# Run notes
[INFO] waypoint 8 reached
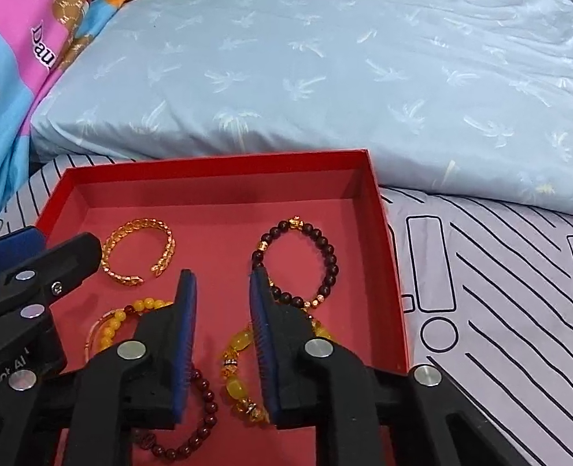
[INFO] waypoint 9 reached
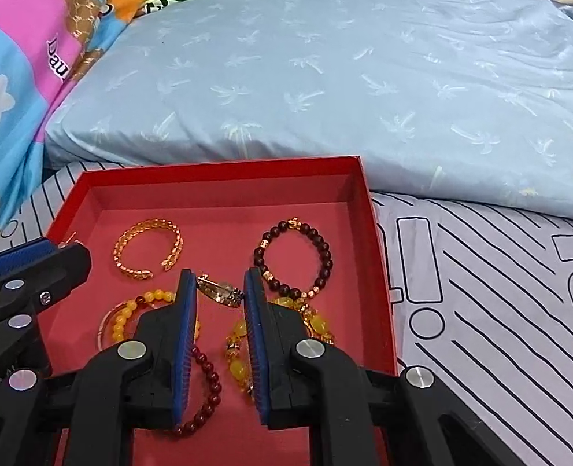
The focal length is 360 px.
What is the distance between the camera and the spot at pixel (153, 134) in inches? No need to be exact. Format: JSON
{"estimate_in": 13}
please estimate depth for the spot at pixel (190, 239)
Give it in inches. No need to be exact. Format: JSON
{"estimate_in": 11}
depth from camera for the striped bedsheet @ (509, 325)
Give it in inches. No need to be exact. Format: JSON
{"estimate_in": 8}
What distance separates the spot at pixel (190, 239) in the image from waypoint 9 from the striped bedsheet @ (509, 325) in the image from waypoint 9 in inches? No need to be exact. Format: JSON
{"estimate_in": 10}
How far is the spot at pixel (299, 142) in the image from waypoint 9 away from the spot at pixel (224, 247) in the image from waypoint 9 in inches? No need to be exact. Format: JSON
{"estimate_in": 4}
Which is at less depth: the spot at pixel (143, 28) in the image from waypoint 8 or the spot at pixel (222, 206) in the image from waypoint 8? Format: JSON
{"estimate": "spot at pixel (222, 206) in the image from waypoint 8"}
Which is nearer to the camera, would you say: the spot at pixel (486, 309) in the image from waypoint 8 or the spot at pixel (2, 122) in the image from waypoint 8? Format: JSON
{"estimate": "spot at pixel (486, 309) in the image from waypoint 8"}
